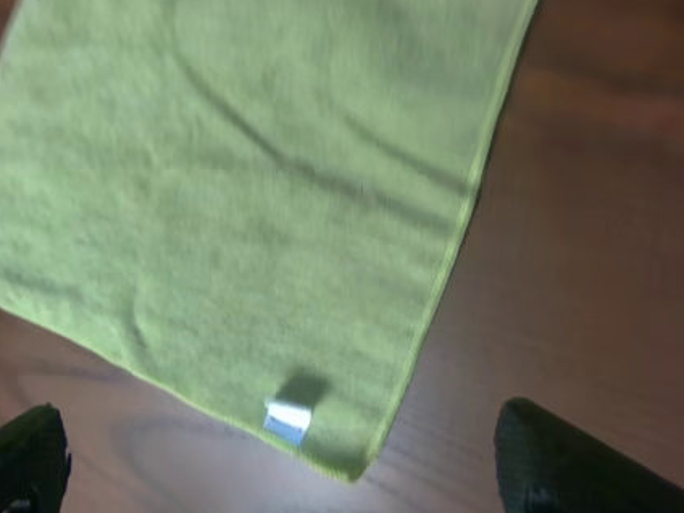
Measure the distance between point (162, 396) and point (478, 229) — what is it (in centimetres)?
19.1

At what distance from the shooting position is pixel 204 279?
0.259 metres

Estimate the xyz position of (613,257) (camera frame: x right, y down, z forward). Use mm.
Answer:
(98, 0, 206)

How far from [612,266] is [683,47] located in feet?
0.250

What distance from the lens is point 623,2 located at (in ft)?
0.617

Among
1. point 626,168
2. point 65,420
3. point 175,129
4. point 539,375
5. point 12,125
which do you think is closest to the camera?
point 626,168

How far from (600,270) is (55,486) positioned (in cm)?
19.3

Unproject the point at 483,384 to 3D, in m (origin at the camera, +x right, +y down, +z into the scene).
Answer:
(0.058, 0.054, 0.230)

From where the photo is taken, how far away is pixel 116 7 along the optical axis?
0.241 meters

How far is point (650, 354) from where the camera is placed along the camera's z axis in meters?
0.209

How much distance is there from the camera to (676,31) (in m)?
0.186

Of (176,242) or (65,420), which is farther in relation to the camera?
(65,420)

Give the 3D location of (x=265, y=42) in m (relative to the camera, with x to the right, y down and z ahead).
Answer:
(-0.034, -0.093, 0.225)

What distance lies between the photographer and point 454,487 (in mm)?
245

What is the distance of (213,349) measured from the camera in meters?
0.261

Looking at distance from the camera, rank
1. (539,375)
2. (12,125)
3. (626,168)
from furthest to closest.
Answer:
(12,125) → (539,375) → (626,168)

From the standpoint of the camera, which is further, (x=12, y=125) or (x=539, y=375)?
(x=12, y=125)

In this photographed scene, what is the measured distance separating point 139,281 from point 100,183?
57mm

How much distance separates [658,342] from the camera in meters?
0.207

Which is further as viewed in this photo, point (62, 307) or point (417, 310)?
point (62, 307)

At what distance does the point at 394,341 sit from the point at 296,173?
86 mm

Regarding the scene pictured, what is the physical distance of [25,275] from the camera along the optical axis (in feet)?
0.970

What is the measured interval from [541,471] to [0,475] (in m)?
0.079
